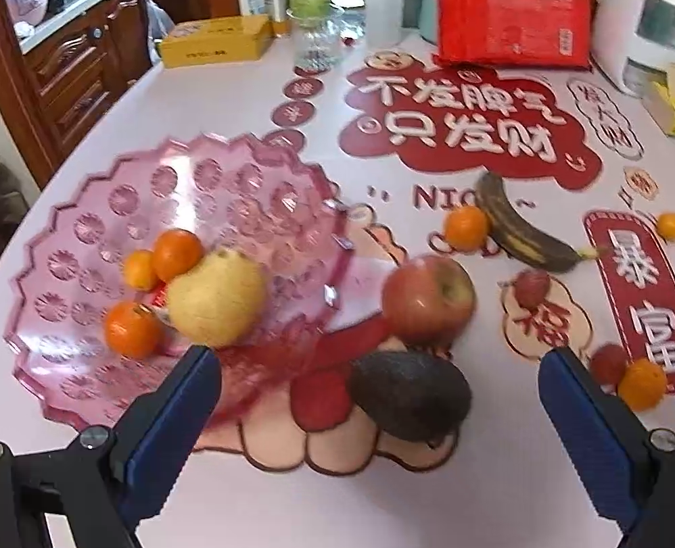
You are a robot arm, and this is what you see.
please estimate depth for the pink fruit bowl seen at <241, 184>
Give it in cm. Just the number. 35.4
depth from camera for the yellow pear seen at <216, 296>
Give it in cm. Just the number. 25.9
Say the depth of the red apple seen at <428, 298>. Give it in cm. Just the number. 26.3
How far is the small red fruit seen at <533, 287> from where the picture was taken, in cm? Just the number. 29.5
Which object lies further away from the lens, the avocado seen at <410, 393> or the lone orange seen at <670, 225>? lone orange
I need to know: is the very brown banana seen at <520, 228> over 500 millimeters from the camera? No.
